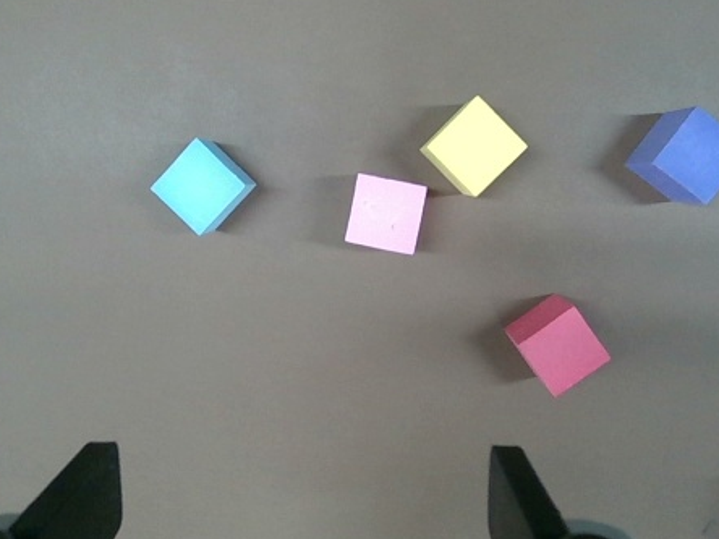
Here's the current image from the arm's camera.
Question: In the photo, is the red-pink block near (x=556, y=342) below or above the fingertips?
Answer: Above

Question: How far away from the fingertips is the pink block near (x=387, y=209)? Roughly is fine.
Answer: Around 39 centimetres

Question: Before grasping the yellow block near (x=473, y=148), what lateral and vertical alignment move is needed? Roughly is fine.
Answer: 12 centimetres right and 11 centimetres up

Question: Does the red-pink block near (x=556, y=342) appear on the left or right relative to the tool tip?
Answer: Right

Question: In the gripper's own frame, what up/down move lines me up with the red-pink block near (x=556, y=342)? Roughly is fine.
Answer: 6 centimetres down

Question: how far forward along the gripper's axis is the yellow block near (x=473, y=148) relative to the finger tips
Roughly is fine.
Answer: Around 37 centimetres

